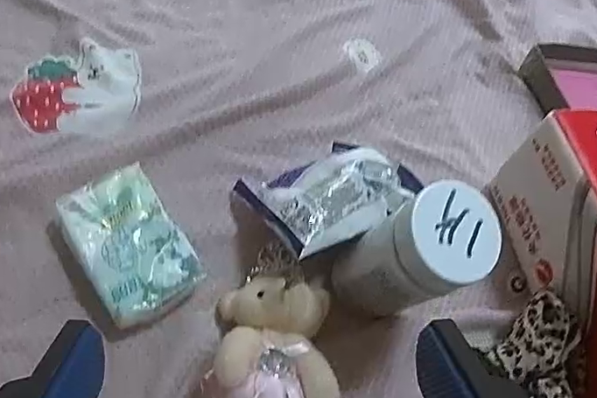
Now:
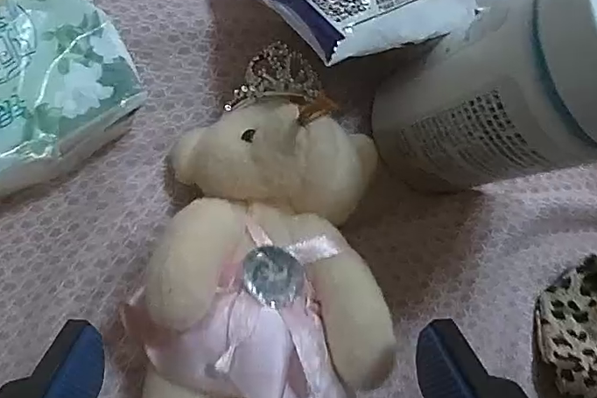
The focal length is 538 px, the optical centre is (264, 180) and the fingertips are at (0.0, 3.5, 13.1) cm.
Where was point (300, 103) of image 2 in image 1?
[286, 277]
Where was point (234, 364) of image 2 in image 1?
out of view
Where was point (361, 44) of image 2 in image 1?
[316, 246]
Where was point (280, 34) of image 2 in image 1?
[275, 233]
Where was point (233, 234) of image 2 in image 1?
[255, 343]
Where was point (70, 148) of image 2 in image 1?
[166, 303]
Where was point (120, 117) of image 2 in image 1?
[192, 287]
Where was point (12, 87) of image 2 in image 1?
[134, 270]
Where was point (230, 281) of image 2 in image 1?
[254, 365]
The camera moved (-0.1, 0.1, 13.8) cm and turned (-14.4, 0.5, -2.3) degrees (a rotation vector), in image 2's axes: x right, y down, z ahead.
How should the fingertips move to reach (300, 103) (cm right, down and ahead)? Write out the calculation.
In image 1: (286, 277)
Lens distortion: too large to triangulate
Depth ≈ 14.7 cm
Right of the camera = (x - centre x) × depth / focal length = (300 - 264) × 14.7 / 538 = 1.0 cm
Down from the camera = (y - centre y) × depth / focal length = (103 - 180) × 14.7 / 538 = -2.1 cm
From the fingertips = (right, down, depth) - fingertips = (1.0, -2.1, 14.7) - (0.0, 3.5, 13.1) = (1.0, -5.6, 1.6) cm
Is that point where the fingertips would close? no
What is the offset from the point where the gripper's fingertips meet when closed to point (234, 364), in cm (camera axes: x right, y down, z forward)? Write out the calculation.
In image 1: out of view, so can't triangulate
Depth ≈ 11.4 cm
Right of the camera ≈ -0.7 cm
Down from the camera ≈ 4.1 cm
From the fingertips = (right, down, depth) - fingertips = (-0.7, 4.1, 11.4) - (0.0, 3.5, 13.1) = (-0.7, 0.6, -1.7) cm
Is that point where the fingertips would close? yes
